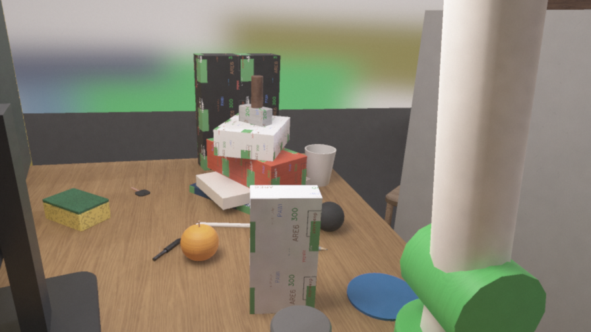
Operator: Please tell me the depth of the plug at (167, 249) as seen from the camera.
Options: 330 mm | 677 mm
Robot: 677 mm
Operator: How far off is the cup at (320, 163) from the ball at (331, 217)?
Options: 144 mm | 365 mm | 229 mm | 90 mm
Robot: 229 mm
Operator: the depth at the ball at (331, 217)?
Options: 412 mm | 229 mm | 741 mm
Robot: 741 mm
